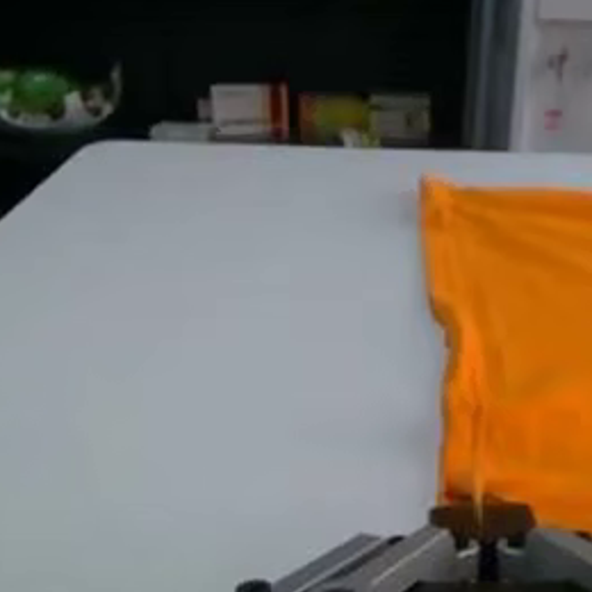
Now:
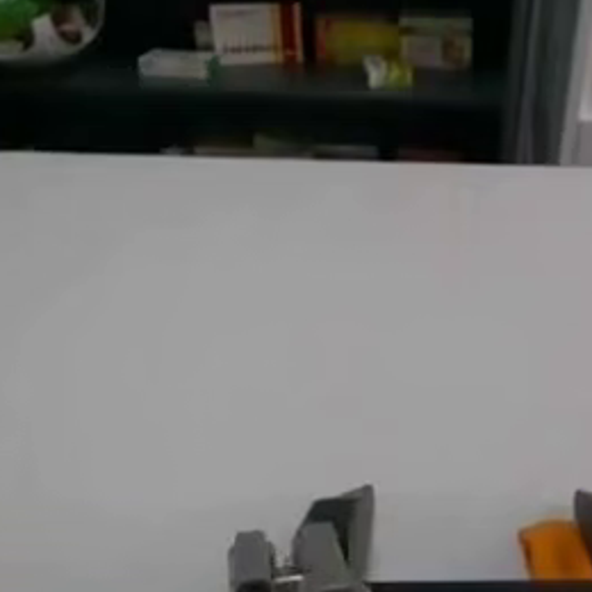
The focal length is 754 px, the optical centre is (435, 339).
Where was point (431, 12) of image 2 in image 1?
[396, 92]
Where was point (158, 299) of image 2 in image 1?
[233, 203]
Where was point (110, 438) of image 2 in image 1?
[219, 250]
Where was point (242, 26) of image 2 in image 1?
[237, 103]
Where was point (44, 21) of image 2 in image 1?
[74, 96]
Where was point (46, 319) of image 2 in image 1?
[171, 210]
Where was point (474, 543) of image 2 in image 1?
[408, 282]
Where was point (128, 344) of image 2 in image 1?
[220, 220]
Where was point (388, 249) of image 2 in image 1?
[364, 185]
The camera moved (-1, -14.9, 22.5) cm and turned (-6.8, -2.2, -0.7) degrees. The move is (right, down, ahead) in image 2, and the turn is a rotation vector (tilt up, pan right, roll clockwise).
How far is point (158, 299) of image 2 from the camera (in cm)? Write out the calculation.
In image 1: (233, 203)
Lens distortion: small
Without the rotation = (233, 203) rotated by (6.8, 2.2, 0.7) degrees = (261, 108)
Parallax in y = 108 - 299 = -191 px
Pixels from centre = 108 - 339 = -231 px
Depth = (focal length × move down - pixels from centre × move ahead) / parallax = (754 × (-14.9) - (-231) × 22.5) / (-191) = (-11234.6 - (-5197.5)) / (-191) = -6037.1 / (-191) = 31.6 cm
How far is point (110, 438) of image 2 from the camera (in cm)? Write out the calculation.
In image 1: (219, 250)
Lens distortion: small
Without the rotation = (219, 250) rotated by (6.8, 2.2, 0.7) degrees = (247, 156)
Parallax in y = 156 - 438 = -282 px
Pixels from centre = 156 - 339 = -183 px
Depth = (focal length × move down - pixels from centre × move ahead) / parallax = (754 × (-14.9) - (-183) × 22.5) / (-282) = (-11234.6 - (-4117.5)) / (-282) = -7117.1 / (-282) = 25.2 cm
